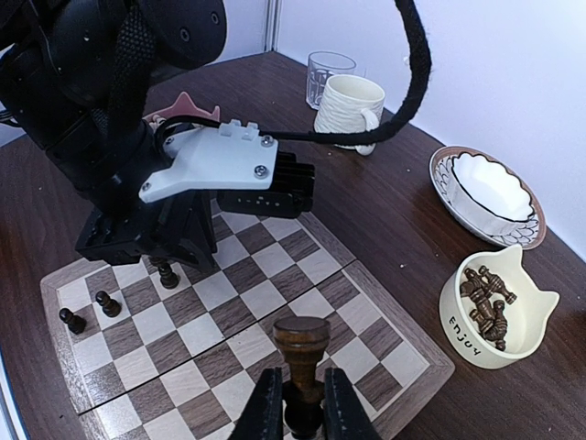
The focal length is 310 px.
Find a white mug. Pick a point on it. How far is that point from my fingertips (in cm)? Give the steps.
Where the fingertips would meet: at (302, 383), depth ≈ 9.2 cm
White mug: at (352, 101), depth ≈ 40.1 cm
Ahead = object depth - fingertip depth = 40.1 - 9.2 = 30.9 cm
Right of the fingertips ≈ 7.4 cm
Down from the fingertips ≈ -21.3 cm
Distance = sqrt(ahead^2 + right^2 + down^2) = sqrt(30.9^2 + 7.4^2 + (-21.3)^2) = 38.3 cm
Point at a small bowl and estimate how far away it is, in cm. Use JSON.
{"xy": [489, 196], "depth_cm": 40.8}
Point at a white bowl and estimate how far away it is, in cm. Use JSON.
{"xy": [527, 313], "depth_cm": 27.6}
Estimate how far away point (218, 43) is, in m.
0.107
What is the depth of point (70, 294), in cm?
22.8
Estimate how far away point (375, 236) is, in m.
0.353
